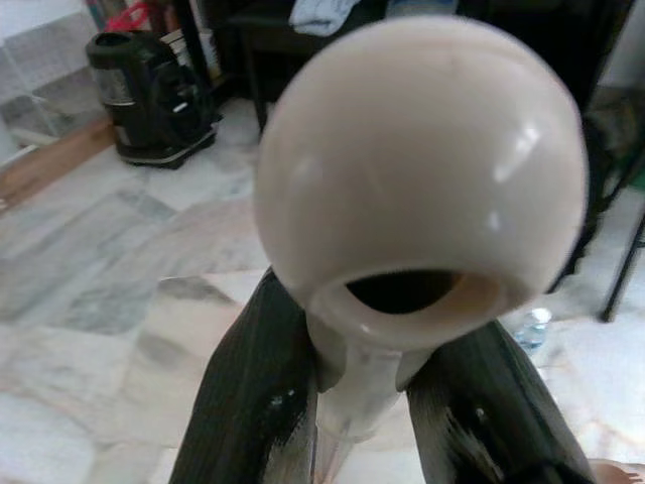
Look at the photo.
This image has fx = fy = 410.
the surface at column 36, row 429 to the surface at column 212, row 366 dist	0.97 m
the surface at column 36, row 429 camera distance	0.80 m
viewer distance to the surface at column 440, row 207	0.05 m
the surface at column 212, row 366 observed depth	0.07 m
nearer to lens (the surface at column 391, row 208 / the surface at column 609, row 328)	the surface at column 391, row 208
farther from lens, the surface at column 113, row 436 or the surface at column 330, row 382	the surface at column 113, row 436
